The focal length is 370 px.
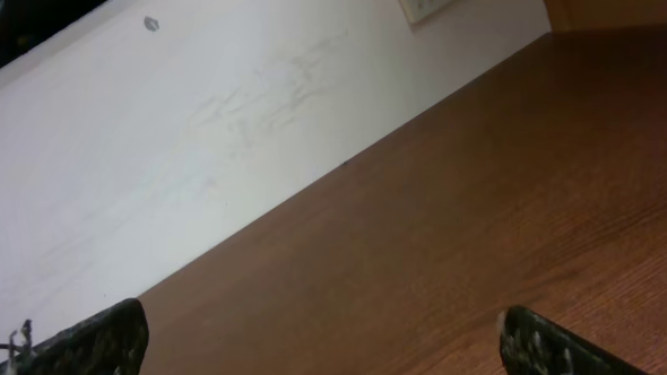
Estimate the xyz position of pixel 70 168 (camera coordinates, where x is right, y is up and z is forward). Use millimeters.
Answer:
(-395, 28, 540)

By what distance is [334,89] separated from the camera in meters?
0.602

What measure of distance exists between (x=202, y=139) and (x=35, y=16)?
28.4 centimetres

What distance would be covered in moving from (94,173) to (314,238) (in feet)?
1.170

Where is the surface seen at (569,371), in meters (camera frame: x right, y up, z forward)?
(0.045, -0.035, 0.071)

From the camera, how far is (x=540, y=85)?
527mm

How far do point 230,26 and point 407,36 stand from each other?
0.926ft

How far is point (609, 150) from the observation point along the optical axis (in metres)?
0.354

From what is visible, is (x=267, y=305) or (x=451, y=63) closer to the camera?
(x=267, y=305)

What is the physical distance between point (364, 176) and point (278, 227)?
0.511 feet

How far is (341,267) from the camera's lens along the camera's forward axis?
41.4 cm

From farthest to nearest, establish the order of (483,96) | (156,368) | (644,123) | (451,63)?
(451,63), (483,96), (156,368), (644,123)

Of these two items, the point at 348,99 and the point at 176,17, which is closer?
the point at 176,17

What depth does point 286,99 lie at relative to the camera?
0.587 meters

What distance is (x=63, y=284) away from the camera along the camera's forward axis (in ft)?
1.943

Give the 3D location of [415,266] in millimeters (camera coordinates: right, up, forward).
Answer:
(80, -77, 359)

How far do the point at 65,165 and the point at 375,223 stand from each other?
0.467 metres

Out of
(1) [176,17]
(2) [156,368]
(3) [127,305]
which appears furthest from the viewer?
(1) [176,17]

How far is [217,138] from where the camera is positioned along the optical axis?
579 mm

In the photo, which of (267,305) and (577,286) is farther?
(267,305)

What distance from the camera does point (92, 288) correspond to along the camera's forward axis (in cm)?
60.7

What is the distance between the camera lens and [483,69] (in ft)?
2.157

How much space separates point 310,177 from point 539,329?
570mm
